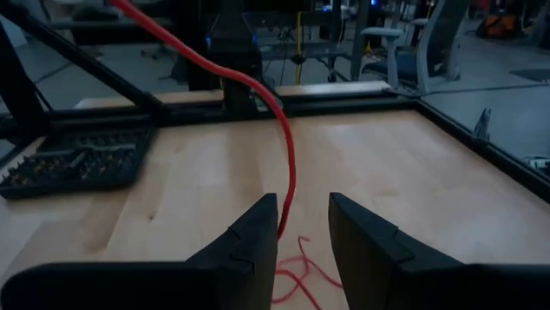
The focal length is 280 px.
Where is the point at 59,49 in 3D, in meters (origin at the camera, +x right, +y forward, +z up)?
(-0.344, 0.447, 0.169)

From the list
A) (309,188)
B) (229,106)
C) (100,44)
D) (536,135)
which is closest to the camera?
(309,188)

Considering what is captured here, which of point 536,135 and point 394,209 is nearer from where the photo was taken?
point 394,209

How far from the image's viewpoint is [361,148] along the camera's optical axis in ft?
1.512

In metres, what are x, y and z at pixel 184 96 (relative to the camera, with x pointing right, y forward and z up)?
(-0.209, 0.649, 0.134)

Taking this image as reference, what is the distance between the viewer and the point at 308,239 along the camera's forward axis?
30.2 centimetres

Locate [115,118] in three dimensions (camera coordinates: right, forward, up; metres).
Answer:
(-0.293, 0.518, 0.067)

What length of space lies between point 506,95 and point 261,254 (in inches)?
149.58

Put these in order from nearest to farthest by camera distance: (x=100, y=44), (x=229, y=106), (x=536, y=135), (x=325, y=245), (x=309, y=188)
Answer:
(x=325, y=245) < (x=309, y=188) < (x=229, y=106) < (x=100, y=44) < (x=536, y=135)

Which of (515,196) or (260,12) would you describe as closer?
(515,196)

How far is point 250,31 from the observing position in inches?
18.20

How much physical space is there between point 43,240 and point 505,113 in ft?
10.889

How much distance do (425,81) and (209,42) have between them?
5.497ft

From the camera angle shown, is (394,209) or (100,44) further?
(100,44)

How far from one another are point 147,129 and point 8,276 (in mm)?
273

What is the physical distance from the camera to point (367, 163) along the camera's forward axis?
42.3 centimetres

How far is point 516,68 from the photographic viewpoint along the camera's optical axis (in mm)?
3718

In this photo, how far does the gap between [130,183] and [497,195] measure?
48.1cm

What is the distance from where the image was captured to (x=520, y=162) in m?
0.390

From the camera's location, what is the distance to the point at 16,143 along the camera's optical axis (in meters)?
0.474

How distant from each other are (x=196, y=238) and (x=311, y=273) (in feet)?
0.414

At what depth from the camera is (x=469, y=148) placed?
0.456 m

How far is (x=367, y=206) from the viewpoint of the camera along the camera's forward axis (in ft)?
1.128
